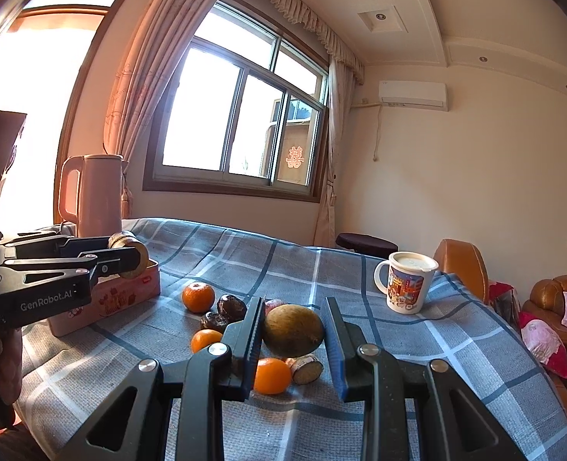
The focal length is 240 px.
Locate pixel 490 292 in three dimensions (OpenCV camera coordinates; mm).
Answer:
(1420, 402, 1124)

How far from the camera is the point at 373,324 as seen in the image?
1.088 feet

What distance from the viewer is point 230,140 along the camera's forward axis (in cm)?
161.0

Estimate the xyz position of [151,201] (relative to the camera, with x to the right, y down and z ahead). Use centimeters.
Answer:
(-76.3, -17.2, 121.6)

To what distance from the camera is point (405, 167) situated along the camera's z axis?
2.221 meters

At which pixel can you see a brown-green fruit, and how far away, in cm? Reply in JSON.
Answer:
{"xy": [294, 330], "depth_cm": 9.5}

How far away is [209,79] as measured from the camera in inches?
53.74

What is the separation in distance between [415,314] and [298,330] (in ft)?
1.245

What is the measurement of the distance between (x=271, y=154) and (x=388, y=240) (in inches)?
59.10

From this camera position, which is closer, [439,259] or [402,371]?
[402,371]

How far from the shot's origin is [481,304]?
0.287 metres

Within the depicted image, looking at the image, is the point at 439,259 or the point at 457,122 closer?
the point at 439,259

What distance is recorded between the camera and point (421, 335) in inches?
11.71

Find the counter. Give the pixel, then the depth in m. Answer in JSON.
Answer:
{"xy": [475, 356], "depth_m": 0.194}

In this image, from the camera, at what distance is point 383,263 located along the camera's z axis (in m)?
0.437

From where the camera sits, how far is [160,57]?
2.926ft

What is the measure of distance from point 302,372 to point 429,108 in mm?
2762

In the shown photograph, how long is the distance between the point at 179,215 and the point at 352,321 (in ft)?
4.294
